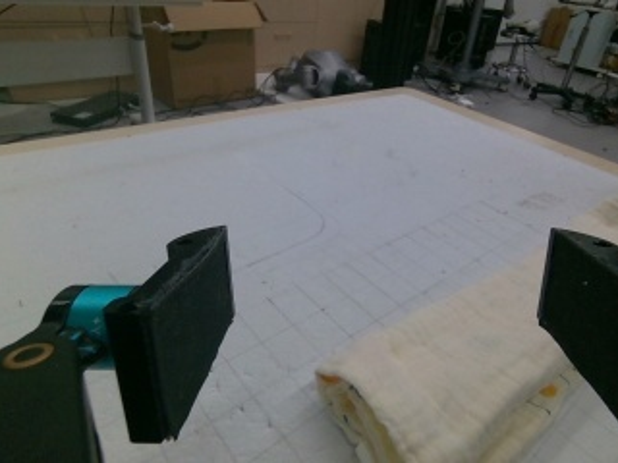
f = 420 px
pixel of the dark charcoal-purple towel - not found
